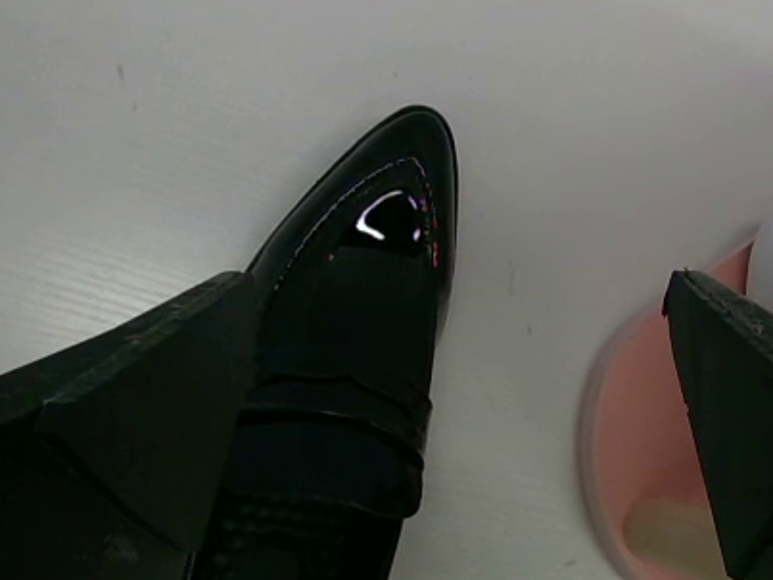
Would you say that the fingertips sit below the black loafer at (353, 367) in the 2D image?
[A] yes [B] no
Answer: [B]
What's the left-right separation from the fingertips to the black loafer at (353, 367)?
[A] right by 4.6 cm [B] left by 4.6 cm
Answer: [B]
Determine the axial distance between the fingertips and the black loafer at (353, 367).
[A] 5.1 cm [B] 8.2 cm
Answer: [A]
